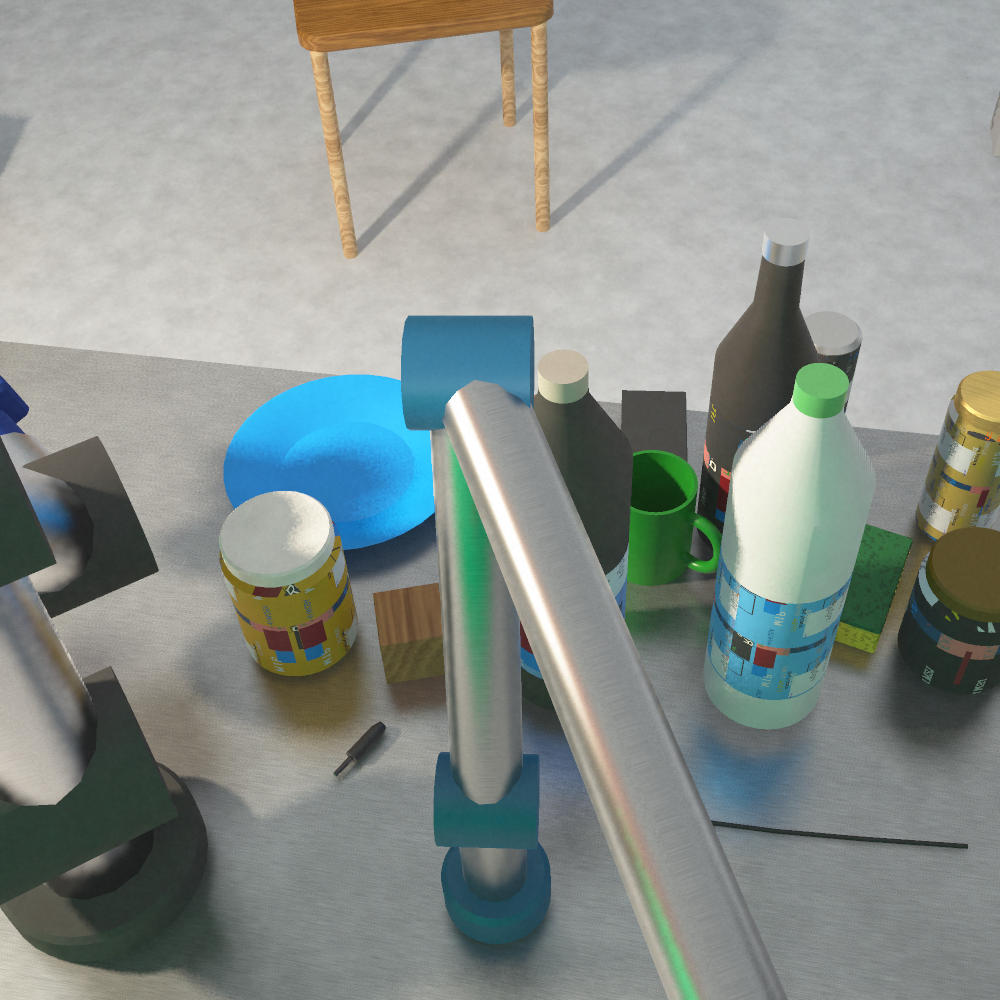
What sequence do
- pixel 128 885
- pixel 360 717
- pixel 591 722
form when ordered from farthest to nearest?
pixel 360 717 → pixel 128 885 → pixel 591 722

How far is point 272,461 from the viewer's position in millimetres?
1127

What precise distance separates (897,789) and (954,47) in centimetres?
244.1

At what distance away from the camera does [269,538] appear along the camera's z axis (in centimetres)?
91.0

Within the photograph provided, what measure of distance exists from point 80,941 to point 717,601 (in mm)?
477

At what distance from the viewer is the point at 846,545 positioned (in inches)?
30.91

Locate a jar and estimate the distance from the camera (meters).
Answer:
(288,582), 0.896 meters

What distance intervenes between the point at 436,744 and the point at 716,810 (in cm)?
20.8

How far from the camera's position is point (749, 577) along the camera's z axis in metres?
0.82

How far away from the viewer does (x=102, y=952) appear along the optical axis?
82.8 centimetres

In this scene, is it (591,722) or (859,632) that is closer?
(591,722)

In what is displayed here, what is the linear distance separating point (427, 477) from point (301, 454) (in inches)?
4.77

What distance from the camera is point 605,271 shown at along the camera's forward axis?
239.3 cm

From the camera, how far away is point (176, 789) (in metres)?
0.88

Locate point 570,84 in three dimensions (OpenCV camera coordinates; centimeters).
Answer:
(15.8, -93.0, 283.3)

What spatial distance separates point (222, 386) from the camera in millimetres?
1204

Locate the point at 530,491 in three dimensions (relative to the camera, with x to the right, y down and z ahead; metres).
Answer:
(0.013, -0.004, 0.558)

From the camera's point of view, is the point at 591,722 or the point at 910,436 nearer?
the point at 591,722

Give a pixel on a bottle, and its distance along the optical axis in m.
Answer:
(787, 555), 0.783 m
